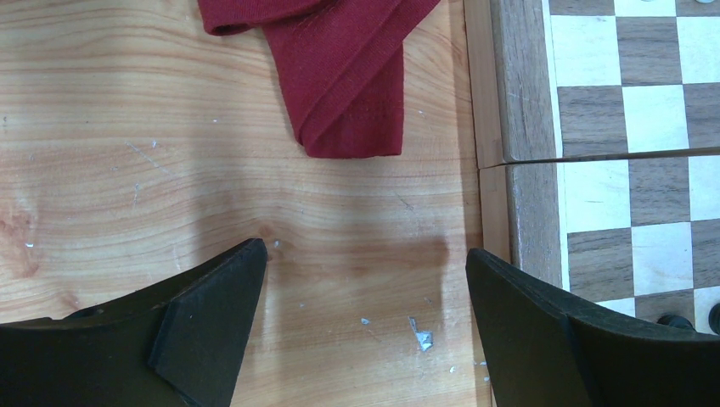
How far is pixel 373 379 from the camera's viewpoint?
0.531 feet

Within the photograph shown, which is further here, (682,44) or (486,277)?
(682,44)

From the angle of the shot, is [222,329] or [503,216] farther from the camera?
[503,216]

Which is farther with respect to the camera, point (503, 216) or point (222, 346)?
point (503, 216)

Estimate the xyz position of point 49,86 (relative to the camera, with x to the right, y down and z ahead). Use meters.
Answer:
(-0.122, -0.047, 0.140)

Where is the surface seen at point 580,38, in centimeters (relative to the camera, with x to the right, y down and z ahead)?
(8.8, -6.9, 14.9)

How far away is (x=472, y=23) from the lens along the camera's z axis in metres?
0.161

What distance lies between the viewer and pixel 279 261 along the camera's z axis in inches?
6.10

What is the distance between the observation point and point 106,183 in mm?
143

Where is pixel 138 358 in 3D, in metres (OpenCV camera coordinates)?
(-0.043, 0.029, 0.069)

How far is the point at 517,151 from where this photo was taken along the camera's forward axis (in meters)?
0.143

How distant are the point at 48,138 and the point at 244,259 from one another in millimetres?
93

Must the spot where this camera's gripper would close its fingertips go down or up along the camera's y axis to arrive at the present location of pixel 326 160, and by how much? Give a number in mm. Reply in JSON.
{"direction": "up", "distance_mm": 39}

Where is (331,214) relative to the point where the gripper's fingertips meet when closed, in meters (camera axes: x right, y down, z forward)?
(-0.014, -0.016, 0.009)

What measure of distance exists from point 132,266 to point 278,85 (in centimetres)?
9.5

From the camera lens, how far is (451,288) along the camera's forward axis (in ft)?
0.551

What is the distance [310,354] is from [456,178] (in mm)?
101

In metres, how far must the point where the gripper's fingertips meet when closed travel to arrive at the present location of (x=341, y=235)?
0.016

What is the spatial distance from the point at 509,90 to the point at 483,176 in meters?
0.038

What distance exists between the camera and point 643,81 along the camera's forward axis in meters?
0.154

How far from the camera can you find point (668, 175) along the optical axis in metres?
0.156

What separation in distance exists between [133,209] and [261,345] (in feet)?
0.248

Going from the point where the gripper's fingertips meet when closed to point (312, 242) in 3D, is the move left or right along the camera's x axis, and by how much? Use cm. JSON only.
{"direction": "left", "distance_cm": 2.2}

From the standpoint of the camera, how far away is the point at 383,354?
0.163 metres

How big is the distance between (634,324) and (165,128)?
0.539ft
